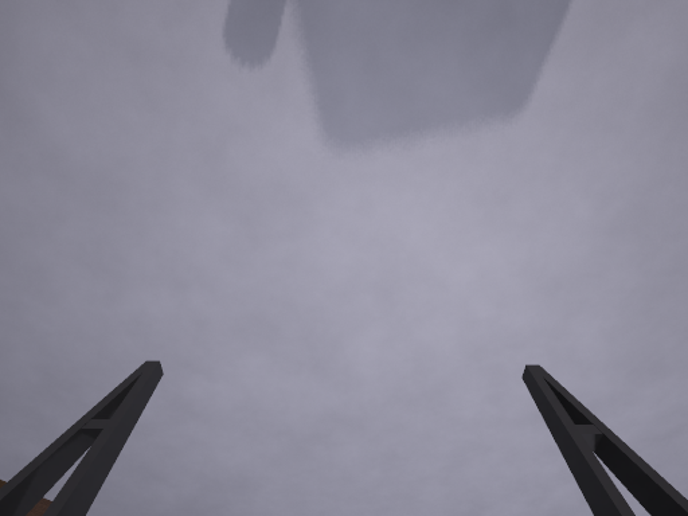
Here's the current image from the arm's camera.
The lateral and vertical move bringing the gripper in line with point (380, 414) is 1 in to the right and 9 in down.
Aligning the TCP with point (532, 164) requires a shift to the right.
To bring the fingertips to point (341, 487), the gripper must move 0 in to the left, 13 in down and 7 in forward.
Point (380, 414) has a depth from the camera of 14 in.
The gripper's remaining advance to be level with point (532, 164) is 7 in.
